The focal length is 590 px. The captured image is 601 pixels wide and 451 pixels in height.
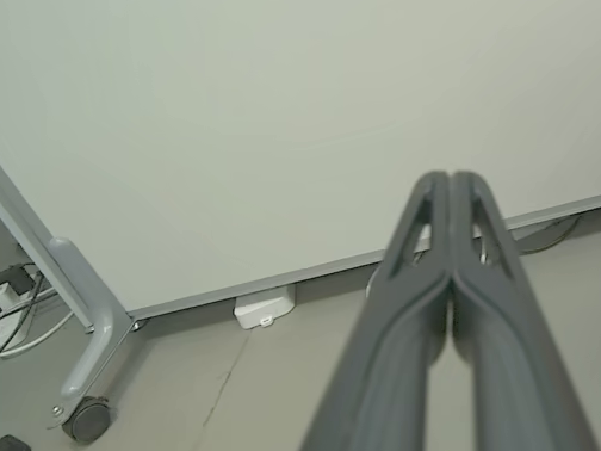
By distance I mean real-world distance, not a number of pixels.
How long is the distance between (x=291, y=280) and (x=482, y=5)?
526 mm

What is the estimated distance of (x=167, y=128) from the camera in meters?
0.86

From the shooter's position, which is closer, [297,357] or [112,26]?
[112,26]

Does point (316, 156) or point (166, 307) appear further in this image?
point (166, 307)

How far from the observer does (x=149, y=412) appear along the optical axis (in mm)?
988

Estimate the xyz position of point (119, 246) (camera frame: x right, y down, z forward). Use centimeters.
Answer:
(-27.2, 2.9, 101.3)

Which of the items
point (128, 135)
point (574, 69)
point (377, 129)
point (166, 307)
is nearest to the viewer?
point (574, 69)

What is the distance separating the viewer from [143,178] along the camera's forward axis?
92.1cm

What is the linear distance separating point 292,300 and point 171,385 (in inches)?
8.67

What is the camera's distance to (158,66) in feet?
2.65

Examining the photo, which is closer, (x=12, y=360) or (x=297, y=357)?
(x=297, y=357)

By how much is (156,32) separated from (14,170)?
33.5 cm

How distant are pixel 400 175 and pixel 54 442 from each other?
2.202 feet

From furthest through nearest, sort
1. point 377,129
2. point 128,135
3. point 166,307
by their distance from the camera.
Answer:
point 166,307 → point 128,135 → point 377,129

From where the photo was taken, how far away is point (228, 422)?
0.88m

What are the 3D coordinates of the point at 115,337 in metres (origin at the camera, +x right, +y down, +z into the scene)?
(-0.288, 0.176, 1.065)

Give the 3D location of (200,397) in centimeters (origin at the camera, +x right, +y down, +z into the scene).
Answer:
(-14.0, 25.2, 95.5)

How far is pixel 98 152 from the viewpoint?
913 millimetres

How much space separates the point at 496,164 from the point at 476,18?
20.7 cm

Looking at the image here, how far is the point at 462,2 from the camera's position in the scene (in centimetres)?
65.6

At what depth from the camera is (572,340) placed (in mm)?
695

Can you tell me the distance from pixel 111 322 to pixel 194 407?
22.6 centimetres

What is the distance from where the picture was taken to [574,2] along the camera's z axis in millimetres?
619
